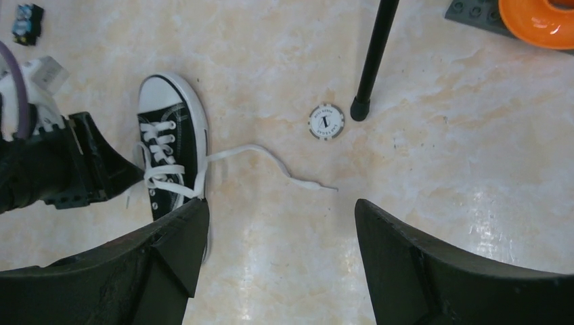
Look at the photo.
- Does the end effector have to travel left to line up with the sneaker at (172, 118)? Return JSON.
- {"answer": true}
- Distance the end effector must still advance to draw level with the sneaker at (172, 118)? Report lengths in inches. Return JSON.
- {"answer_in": 7.6}
